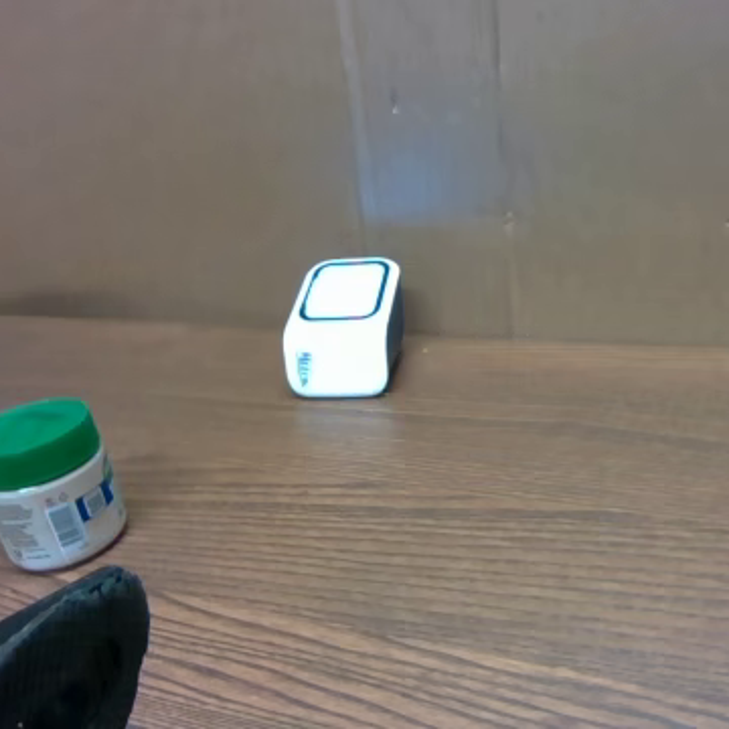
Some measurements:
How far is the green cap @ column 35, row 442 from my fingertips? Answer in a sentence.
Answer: From the fingertips, the distance to the green cap @ column 35, row 442 comes to 36 centimeters.
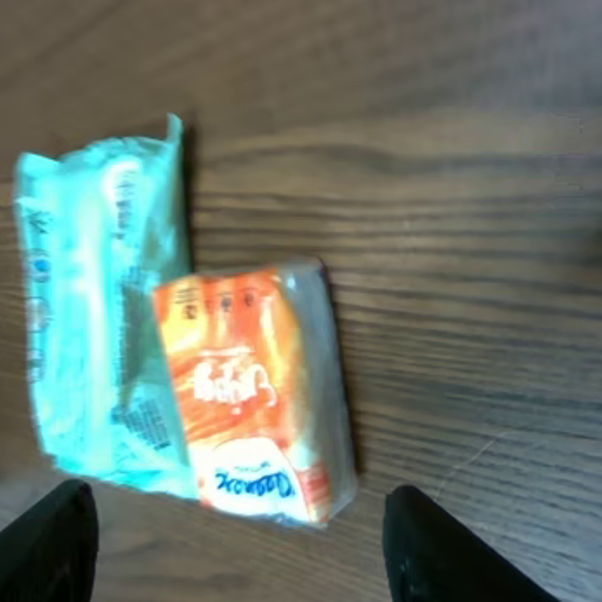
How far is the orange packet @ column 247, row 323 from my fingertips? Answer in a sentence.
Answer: From the fingertips, the distance to the orange packet @ column 247, row 323 comes to 7 centimeters.
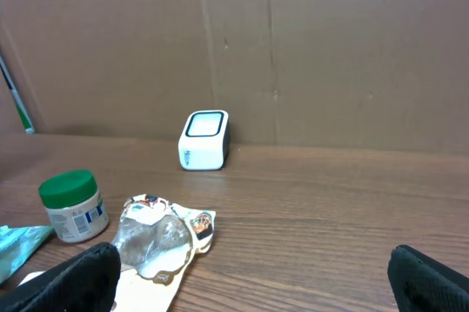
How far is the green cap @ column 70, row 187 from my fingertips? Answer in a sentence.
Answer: From the fingertips, the distance to the green cap @ column 70, row 187 comes to 37 centimeters.
